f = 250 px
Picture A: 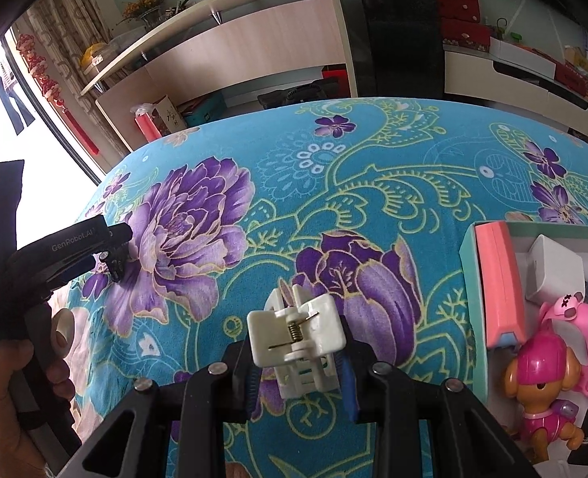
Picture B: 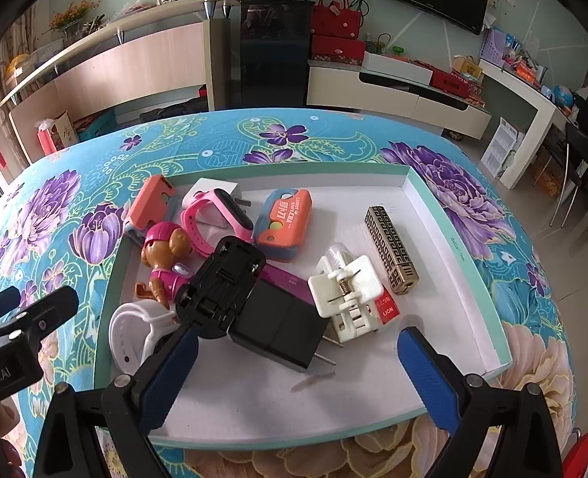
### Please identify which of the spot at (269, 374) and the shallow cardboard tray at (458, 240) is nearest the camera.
spot at (269, 374)

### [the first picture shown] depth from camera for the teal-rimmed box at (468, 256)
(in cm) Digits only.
11.6

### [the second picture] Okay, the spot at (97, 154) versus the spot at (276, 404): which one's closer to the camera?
spot at (276, 404)

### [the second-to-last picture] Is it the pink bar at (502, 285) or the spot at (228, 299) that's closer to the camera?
pink bar at (502, 285)

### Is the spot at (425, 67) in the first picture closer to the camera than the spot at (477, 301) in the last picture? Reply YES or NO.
NO

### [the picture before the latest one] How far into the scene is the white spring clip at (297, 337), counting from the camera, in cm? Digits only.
9.0

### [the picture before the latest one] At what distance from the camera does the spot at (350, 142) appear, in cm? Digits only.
22.0

